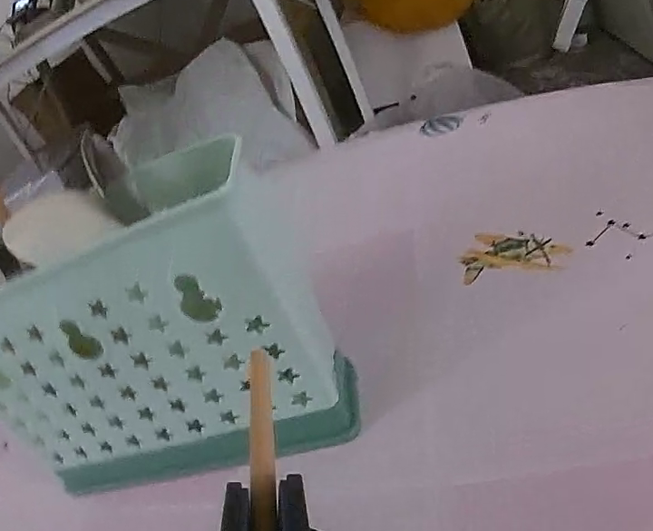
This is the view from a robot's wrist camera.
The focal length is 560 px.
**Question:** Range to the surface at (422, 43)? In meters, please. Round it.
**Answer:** 1.6 m

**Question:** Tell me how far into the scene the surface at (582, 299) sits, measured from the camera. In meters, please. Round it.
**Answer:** 0.3 m

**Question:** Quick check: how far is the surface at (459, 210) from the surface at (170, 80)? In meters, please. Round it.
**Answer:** 1.4 m

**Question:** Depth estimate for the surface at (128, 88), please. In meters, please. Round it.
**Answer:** 1.6 m

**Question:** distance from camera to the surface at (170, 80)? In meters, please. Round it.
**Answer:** 1.5 m

